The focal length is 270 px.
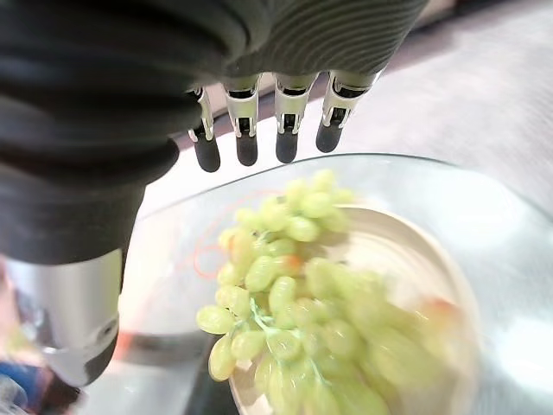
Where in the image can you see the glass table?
[511,233]

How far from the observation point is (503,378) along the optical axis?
0.553 ft

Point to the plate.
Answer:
(432,260)

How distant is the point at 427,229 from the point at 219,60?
0.814 feet

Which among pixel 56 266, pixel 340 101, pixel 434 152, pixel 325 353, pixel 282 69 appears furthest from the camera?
pixel 434 152

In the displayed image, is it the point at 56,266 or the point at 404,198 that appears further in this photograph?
the point at 404,198

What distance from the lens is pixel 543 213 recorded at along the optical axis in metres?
0.208

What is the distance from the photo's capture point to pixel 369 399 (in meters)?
0.159

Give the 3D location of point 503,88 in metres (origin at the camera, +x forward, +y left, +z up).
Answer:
(0.724, -0.646, 0.360)

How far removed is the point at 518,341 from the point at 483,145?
0.676 meters

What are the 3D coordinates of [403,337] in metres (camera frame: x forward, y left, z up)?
(0.162, -0.083, -0.069)

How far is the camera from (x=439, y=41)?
0.961 metres

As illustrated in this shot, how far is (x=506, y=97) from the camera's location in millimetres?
707

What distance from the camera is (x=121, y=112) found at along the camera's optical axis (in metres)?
0.053

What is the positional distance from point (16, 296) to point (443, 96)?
103.8 centimetres

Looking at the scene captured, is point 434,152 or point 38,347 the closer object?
point 38,347

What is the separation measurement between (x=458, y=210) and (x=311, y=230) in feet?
0.433

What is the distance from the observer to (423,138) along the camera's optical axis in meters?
0.772

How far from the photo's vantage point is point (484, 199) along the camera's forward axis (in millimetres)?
234
